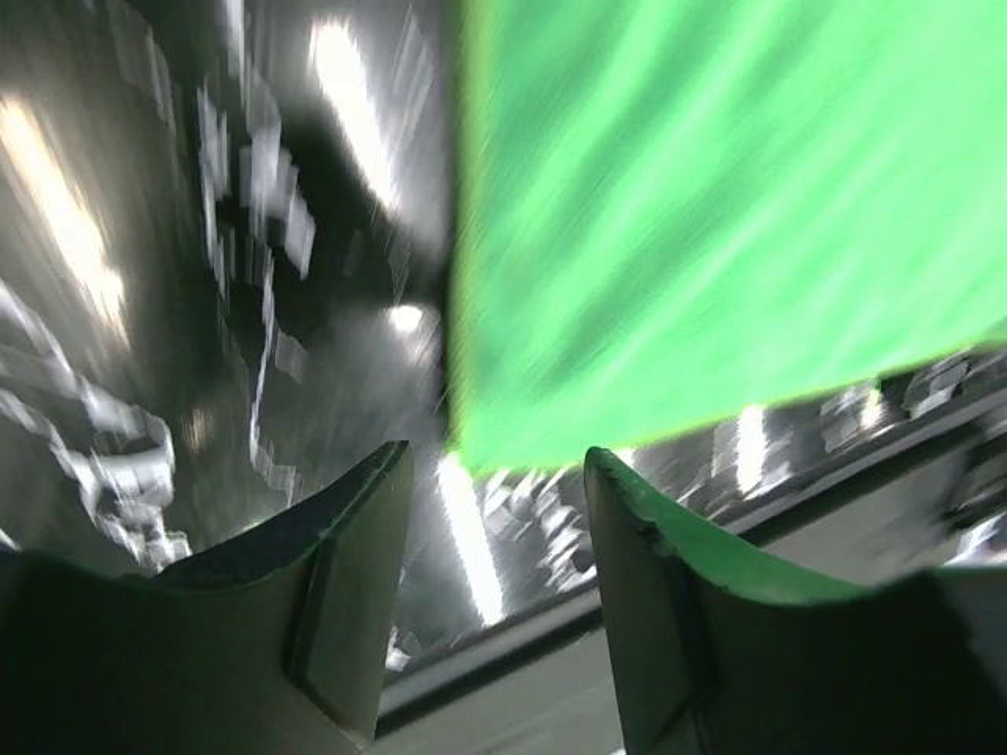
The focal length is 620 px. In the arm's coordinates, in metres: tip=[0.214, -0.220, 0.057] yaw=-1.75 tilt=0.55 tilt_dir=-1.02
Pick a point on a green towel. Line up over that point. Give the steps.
Green towel: at (732, 203)
Where the gripper would land: (435, 378)
Offset right in the image ≈ 0.097 m
Offset up in the image ≈ 0.046 m
Image right, in the arm's axes = (cos(yaw), sin(yaw)) = (cos(-1.75), sin(-1.75)) = (-0.178, -0.984)
Image up, in the arm's axes = (-sin(yaw), cos(yaw)) = (0.984, -0.178)
Move = offset right × image right + offset up × image up = 0.097 × (-0.178, -0.984) + 0.046 × (0.984, -0.178) = (0.028, -0.104) m
New position = tip + move = (0.214, -0.220) + (0.028, -0.104) = (0.242, -0.324) m
Distance to move = √(0.028² + (-0.104)²) = 0.108 m
Lined up to begin with (within 0.02 m)? 0.108 ≥ 0.02, so no
